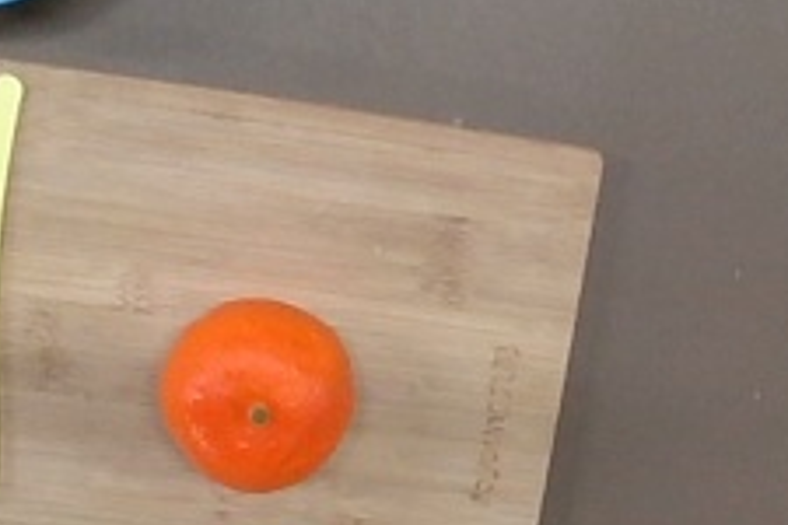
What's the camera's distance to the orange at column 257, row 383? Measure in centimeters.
I'd say 50.2 cm.
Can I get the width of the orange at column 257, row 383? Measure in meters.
Looks like 0.071 m.
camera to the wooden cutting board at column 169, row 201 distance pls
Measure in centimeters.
Maybe 53.7 cm.
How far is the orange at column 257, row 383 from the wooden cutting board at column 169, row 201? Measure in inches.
The distance is about 3.5 in.
